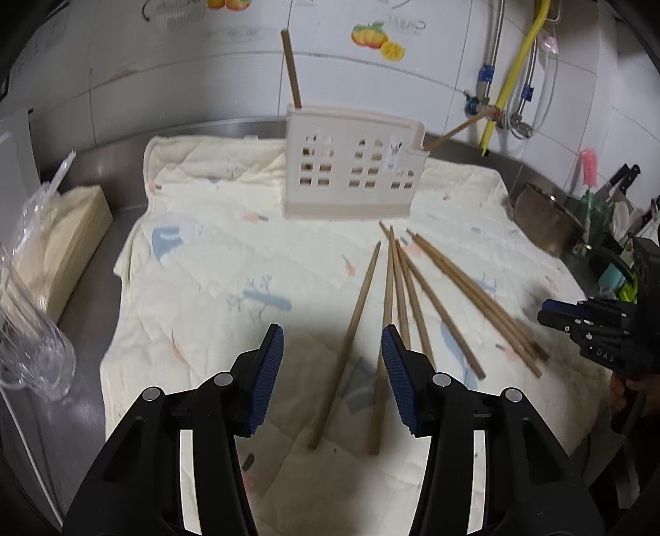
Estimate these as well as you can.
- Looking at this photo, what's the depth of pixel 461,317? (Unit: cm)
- about 23.6 cm
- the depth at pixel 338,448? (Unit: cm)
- about 13.8 cm
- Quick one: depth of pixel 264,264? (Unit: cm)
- about 25.7 cm
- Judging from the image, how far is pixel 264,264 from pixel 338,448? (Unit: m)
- about 0.187 m
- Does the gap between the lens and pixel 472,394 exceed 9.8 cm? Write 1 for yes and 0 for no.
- 0
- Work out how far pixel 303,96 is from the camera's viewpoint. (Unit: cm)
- about 33.0 cm
